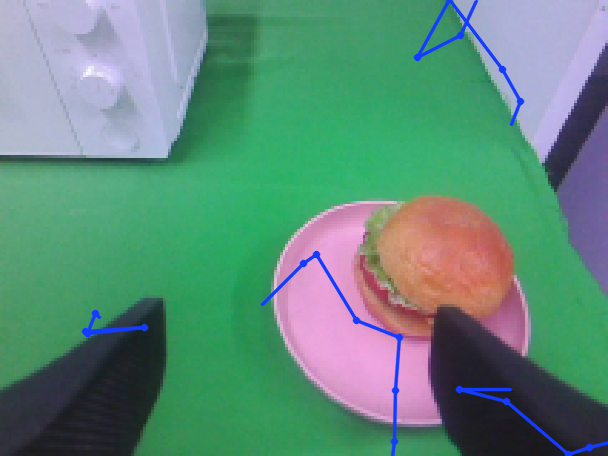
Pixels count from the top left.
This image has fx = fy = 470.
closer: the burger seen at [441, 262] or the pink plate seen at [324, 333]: the burger
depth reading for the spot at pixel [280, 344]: 380 millimetres
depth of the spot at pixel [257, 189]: 506 millimetres
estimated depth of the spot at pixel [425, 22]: 785 millimetres
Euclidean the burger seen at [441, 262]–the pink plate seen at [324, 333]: 112 millimetres
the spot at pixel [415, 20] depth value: 790 millimetres
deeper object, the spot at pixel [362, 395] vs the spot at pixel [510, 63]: the spot at pixel [510, 63]
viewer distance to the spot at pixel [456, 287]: 326 millimetres
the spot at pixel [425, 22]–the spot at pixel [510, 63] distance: 214 millimetres
